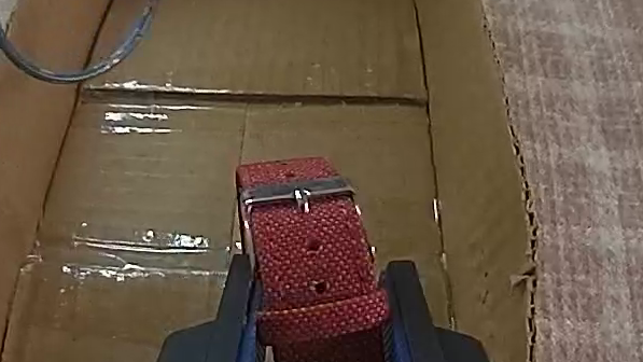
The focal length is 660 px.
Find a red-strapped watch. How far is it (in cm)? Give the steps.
Location: (321, 301)
Opposite edges: (257, 321), (388, 305)
Apparent size = √((388 − 257)² + (321 − 305)²) = 132 px
Real size ≈ 2.0 cm
Depth = focal length × real size / apparent size = 660 × 2.0 / 132 = 10.0 cm
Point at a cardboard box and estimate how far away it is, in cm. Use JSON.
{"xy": [321, 18], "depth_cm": 31.5}
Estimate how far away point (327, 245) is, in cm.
10.2
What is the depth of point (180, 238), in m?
0.24
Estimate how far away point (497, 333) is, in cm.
17.5
